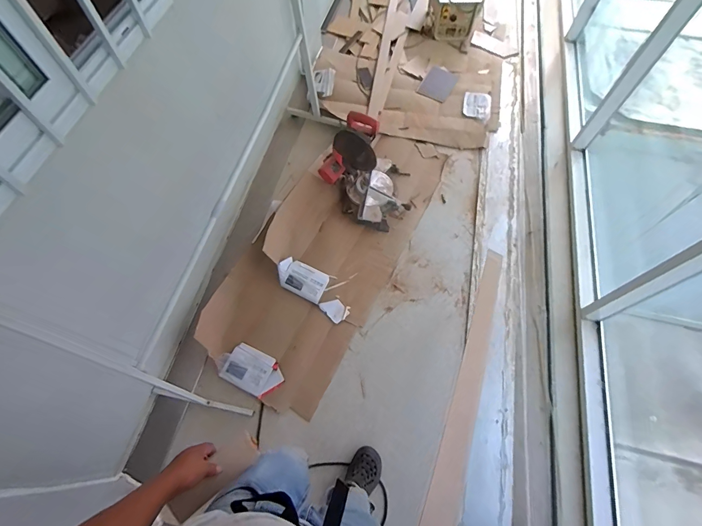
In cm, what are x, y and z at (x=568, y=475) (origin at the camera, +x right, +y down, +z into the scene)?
(78.4, 76.6, 127.2)

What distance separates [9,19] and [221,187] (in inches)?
25.36

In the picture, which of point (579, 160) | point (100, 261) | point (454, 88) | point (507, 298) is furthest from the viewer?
point (454, 88)

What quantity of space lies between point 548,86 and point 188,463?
2580 mm

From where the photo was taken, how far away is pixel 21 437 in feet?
3.807

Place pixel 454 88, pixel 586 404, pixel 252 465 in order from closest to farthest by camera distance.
1. pixel 252 465
2. pixel 586 404
3. pixel 454 88

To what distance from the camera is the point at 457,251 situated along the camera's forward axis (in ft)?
5.810

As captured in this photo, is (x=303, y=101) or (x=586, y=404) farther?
(x=303, y=101)

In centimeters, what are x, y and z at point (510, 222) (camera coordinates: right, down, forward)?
(81.6, -20.5, 180.3)

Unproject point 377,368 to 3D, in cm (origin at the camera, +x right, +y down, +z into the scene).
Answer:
(11.4, 45.7, 153.1)

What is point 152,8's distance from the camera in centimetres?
108.9

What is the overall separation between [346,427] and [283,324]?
0.507 metres

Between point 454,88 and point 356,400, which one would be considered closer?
point 356,400

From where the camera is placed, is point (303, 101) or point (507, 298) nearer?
point (507, 298)

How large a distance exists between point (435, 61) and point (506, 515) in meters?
2.424

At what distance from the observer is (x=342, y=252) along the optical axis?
1775mm

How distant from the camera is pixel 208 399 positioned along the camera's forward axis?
4.790ft

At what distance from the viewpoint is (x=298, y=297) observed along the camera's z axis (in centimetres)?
163.3

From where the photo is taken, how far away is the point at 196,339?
152.5 cm

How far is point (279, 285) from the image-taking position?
163.5cm

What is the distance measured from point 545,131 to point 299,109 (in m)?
1.433

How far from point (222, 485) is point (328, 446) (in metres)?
0.753

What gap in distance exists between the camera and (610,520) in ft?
3.845
